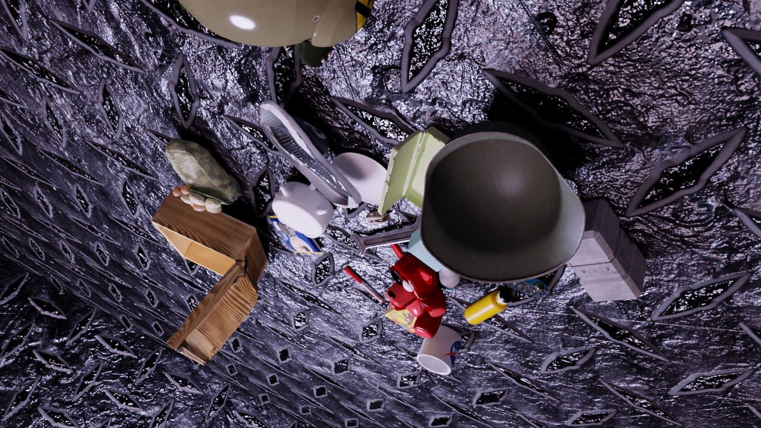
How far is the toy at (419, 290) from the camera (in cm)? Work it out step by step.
Endpoints: (392, 245), (432, 337)
Physical size ~ 21.7 cm
Size in pixels = sqrt((432 - 392)**2 + (337 - 245)**2) = 100 px
Focal length ~ 550 px
Distance from the camera = focal length * physical size / size in pixels = 550 * 21.7 / 100 = 119.3 cm
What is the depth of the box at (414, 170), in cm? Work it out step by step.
Endpoints: (419, 130), (385, 213)
Physical size ~ 15.3 cm
Size in pixels = sqrt((419 - 385)**2 + (213 - 130)**2) = 90 px
Distance from the camera = focal length * physical size / size in pixels = 550 * 15.3 / 90 = 93.5 cm
